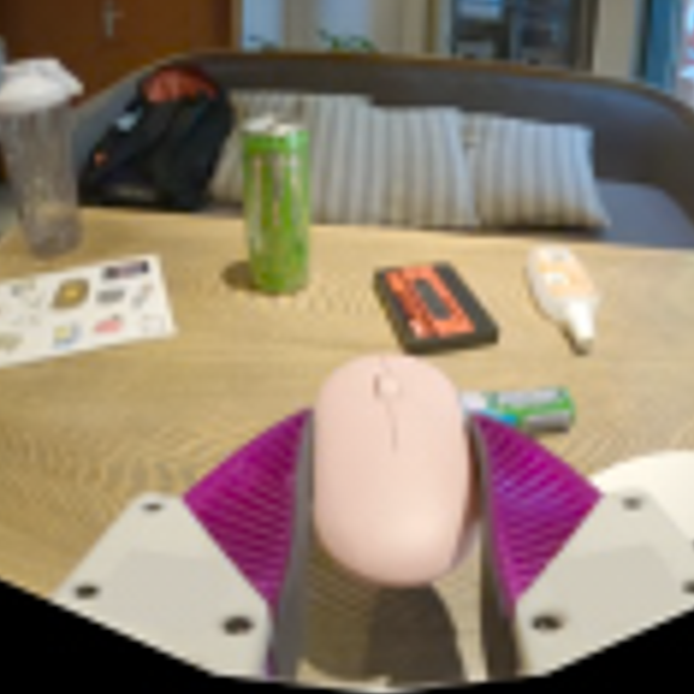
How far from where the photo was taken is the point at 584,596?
0.240ft

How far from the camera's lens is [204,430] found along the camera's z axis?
0.34 meters

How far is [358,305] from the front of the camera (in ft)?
1.51

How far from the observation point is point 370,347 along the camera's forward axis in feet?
1.36

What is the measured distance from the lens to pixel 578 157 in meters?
1.15

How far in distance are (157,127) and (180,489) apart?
4.096ft

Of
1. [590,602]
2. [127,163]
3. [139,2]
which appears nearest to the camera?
[590,602]

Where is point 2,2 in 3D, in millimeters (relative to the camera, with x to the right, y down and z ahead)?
(-2423, -2087, 2309)

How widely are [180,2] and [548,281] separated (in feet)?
9.85

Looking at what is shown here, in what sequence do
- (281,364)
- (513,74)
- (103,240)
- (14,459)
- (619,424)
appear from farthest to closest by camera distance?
1. (513,74)
2. (103,240)
3. (281,364)
4. (619,424)
5. (14,459)

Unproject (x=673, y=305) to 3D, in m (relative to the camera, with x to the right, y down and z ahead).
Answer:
(0.330, -0.026, 0.455)

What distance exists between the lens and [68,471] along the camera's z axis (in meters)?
0.29

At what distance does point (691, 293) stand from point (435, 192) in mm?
724

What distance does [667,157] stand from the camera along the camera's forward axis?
1181 mm

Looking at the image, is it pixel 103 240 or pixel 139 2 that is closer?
pixel 103 240

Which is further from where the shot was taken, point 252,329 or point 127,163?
point 127,163

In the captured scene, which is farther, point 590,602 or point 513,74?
point 513,74

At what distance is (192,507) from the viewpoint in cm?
10.7

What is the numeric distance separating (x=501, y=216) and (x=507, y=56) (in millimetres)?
1603

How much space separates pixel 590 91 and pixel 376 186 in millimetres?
726

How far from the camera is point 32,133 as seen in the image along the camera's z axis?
43.0 centimetres

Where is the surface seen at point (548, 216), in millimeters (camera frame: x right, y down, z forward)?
(440, -271, 1047)

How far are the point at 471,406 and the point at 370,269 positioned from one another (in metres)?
0.23
